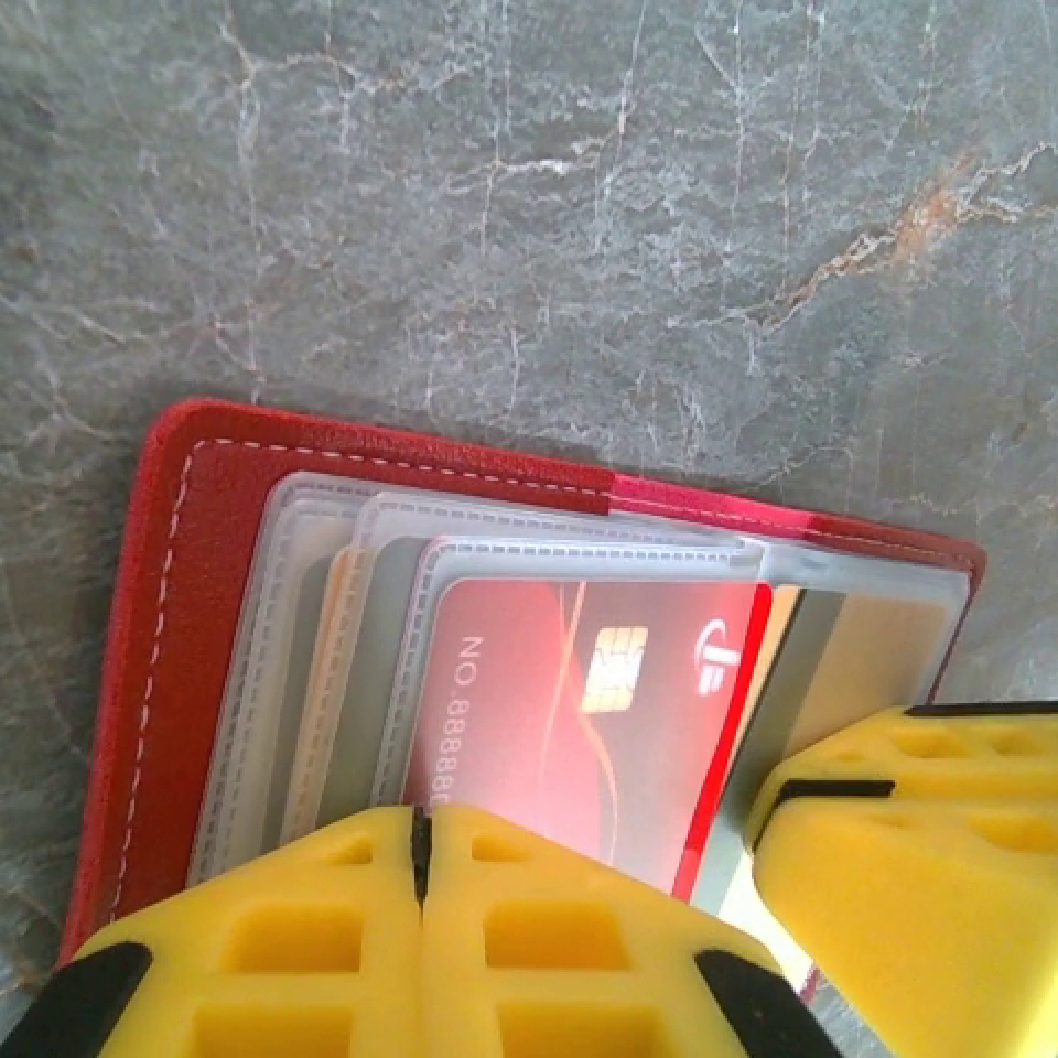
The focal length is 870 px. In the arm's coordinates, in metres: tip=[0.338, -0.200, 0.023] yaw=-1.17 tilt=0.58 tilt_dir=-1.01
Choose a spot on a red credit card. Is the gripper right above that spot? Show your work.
Red credit card: at (563, 684)
Spot straight below the gripper: (361, 788)
Offset right in the picture ~ 0.023 m
Offset up in the picture ~ 0.012 m
Picture right, in the arm's axes = (cos(yaw), sin(yaw)) = (cos(-1.17), sin(-1.17)) = (0.390, -0.921)
Picture up, in the arm's axes = (-sin(yaw), cos(yaw)) = (0.921, 0.390)
Move = offset right * picture right + offset up * picture up = 0.023 * (0.390, -0.921) + 0.012 * (0.921, 0.390) = (0.020, -0.017) m
Target = tip + move = (0.338, -0.200) + (0.020, -0.017) = (0.358, -0.217) m
Length of the move = sqrt(0.020**2 + (-0.017)**2) = 0.026 m
Lined up (within 0.02 m)? 0.026 >= 0.02, so no
